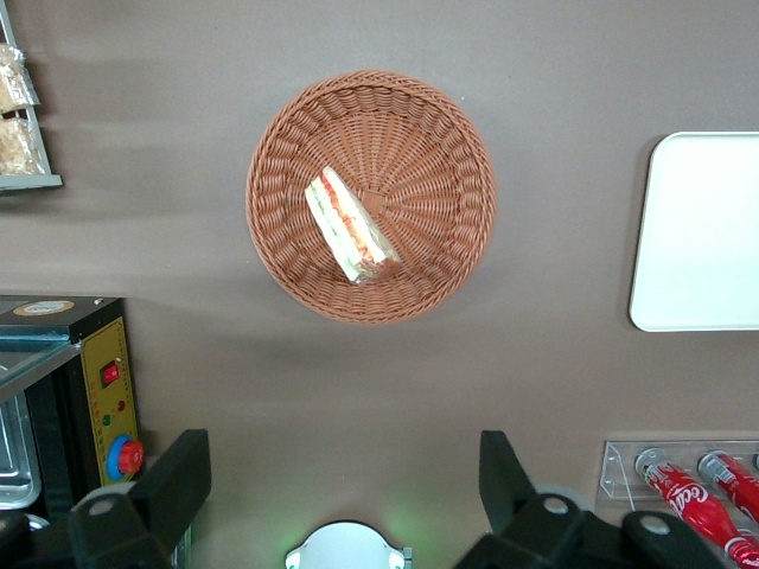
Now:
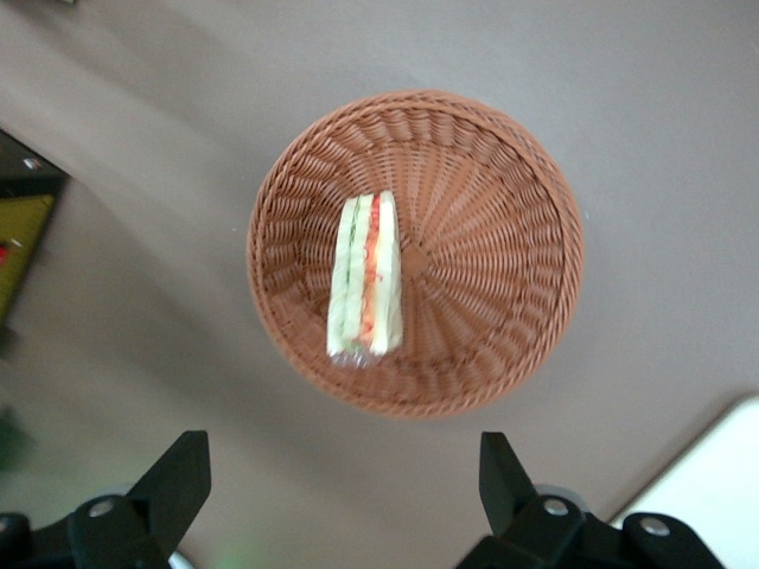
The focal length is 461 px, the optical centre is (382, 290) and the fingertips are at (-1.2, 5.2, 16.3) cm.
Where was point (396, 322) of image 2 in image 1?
[383, 242]
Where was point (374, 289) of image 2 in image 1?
[354, 227]
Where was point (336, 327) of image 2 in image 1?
[345, 262]
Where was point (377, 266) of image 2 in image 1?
[347, 212]
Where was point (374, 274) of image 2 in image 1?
[348, 219]
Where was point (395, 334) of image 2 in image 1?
[388, 249]
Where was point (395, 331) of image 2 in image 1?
[386, 247]
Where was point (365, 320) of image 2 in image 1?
[360, 247]
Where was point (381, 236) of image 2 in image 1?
[338, 194]
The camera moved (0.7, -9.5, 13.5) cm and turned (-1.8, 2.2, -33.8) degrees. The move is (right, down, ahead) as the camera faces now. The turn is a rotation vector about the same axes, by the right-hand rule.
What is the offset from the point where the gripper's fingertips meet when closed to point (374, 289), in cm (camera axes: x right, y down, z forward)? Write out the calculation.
Same point in image 1: (354, 227)
Lens distortion: small
Corrected for the turn = (354, 227) rotated by (1.8, -2.2, 33.8) degrees = (381, 203)
Shift in y = 203 - 289 = -86 px
Pixels from centre = 203 - 290 = -87 px
Depth = (focal length * move down - pixels from centre * move ahead) / shift = (461 * (-9.5) - (-87) * 13.5) / (-86) = (-4379.5 - (-1174.5)) / (-86) = -3205 / (-86) = 37.3 cm
Right of the camera = (x - centre x) * depth / focal length = (374 - 382) * 37.3 / 461 = -0.6 cm
Down from the camera = (y - centre y) * depth / focal length = (289 - 290) * 37.3 / 461 = -0.1 cm
From the fingertips = (right, down, depth) - fingertips = (-0.6, -0.1, 37.3) - (-1.2, 5.2, 16.3) = (0.6, -5.3, 21.0) cm
Is that point where the fingertips would close? no
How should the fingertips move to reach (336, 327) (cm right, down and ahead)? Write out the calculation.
Same point in image 1: (345, 262)
Lens distortion: small
Corrected for the turn = (345, 262) rotated by (1.8, -2.2, 33.8) degrees = (354, 227)
Shift in y = 227 - 327 = -100 px
Pixels from centre = 227 - 290 = -63 px
Depth = (focal length * move down - pixels from centre * move ahead) / shift = (461 * (-9.5) - (-63) * 13.5) / (-100) = (-4379.5 - (-850.5)) / (-100) = -3529 / (-100) = 35.3 cm
Right of the camera = (x - centre x) * depth / focal length = (336 - 382) * 35.3 / 461 = -3.5 cm
Down from the camera = (y - centre y) * depth / focal length = (327 - 290) * 35.3 / 461 = 2.8 cm
From the fingertips = (right, down, depth) - fingertips = (-3.5, 2.8, 35.3) - (-1.2, 5.2, 16.3) = (-2.3, -2.4, 19.0) cm
Is that point where the fingertips would close? no
